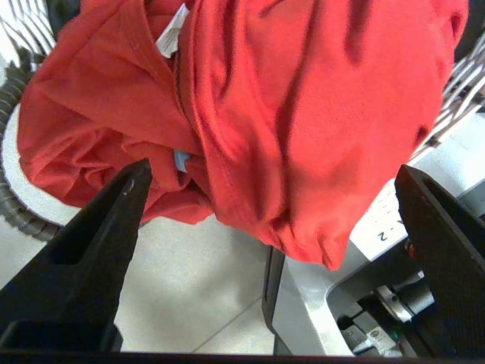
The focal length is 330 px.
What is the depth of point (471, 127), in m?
0.34
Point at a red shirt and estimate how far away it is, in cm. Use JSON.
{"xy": [275, 111], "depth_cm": 16.3}
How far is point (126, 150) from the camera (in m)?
0.19
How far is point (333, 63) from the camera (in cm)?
15.1
